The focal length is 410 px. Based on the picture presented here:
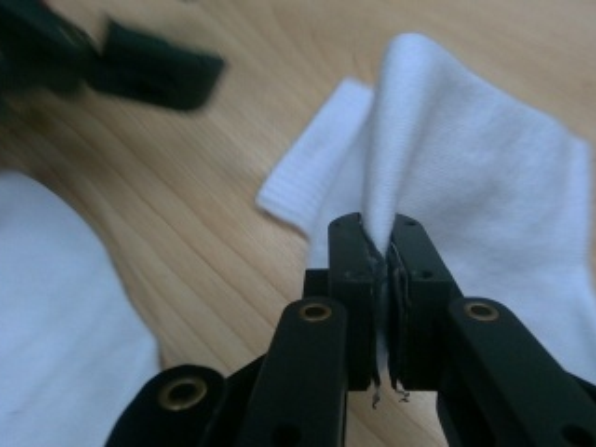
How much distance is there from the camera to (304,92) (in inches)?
7.47

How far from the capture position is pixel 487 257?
131 millimetres

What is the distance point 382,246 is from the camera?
93 millimetres

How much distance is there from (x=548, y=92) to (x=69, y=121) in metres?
0.224

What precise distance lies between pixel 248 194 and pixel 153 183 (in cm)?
4.4

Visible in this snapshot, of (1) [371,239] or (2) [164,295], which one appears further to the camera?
(2) [164,295]

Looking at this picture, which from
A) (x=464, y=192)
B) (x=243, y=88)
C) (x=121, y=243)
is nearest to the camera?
(x=464, y=192)

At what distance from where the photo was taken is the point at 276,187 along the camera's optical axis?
169mm

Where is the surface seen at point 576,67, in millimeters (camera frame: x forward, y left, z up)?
(167, -123, 69)

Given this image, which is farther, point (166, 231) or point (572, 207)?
point (166, 231)

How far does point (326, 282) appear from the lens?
0.083 meters

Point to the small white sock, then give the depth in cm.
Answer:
(462, 176), 13.2 cm

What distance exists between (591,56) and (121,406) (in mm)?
235

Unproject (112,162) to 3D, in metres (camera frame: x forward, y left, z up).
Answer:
(0.193, 0.084, 0.028)

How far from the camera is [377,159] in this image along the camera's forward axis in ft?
0.356

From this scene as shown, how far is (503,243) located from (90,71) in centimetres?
14.2

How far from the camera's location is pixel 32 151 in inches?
8.10

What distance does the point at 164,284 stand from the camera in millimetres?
162
